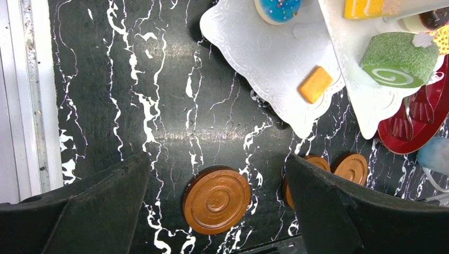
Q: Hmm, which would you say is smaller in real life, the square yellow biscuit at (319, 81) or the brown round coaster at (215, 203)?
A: square yellow biscuit
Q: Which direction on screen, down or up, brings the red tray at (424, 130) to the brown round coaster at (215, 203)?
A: down
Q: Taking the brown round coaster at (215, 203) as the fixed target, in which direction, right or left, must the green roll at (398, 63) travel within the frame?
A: left
